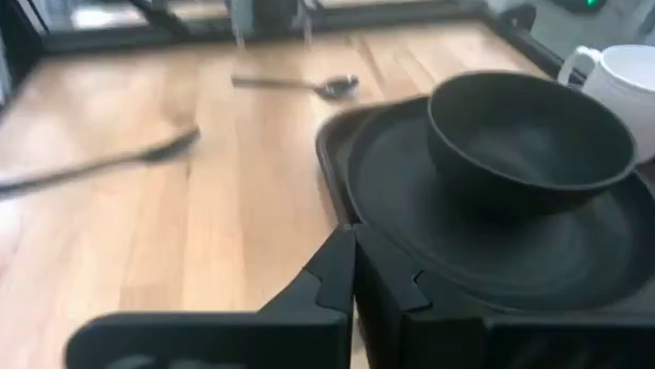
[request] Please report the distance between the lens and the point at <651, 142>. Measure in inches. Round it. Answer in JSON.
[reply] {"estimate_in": 13}
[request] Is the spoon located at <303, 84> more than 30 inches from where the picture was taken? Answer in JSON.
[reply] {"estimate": false}
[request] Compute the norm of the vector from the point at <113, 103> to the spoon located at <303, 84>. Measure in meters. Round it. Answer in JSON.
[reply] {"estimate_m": 0.24}
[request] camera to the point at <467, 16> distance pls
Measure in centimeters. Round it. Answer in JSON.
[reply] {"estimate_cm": 59}
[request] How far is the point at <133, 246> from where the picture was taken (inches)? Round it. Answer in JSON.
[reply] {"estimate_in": 11}
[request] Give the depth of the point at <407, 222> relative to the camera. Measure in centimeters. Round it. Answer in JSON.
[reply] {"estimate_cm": 29}
